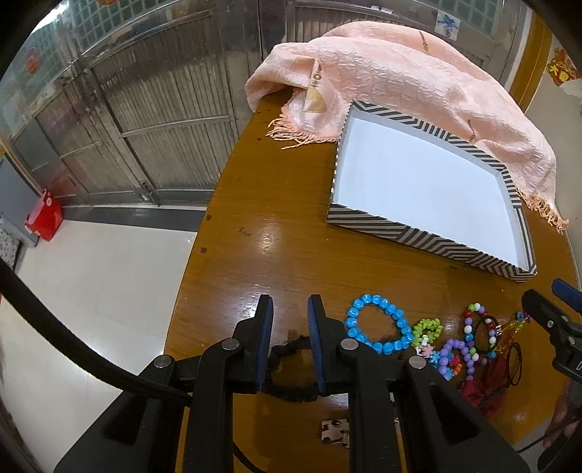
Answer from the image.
The estimated depth of the point at column 126, row 214 from the camera is 125.0 cm.
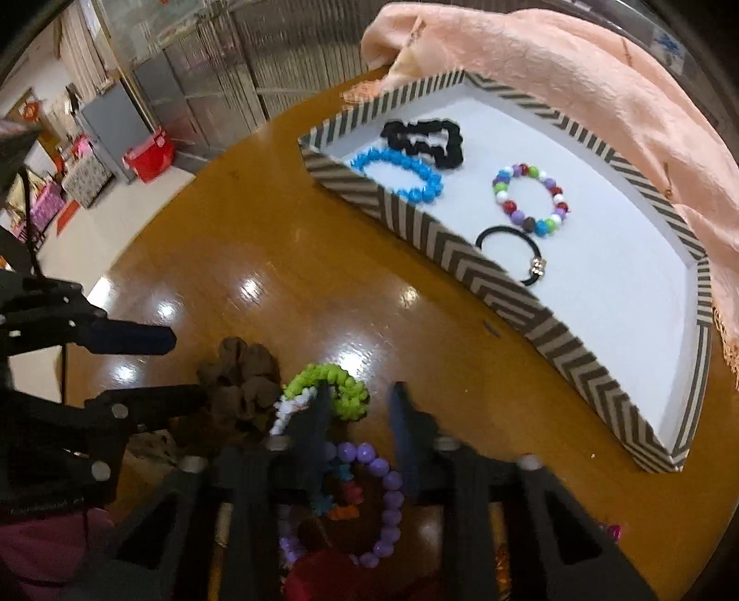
The estimated depth of the point at column 440, row 93 from the camera is 21.3 cm.
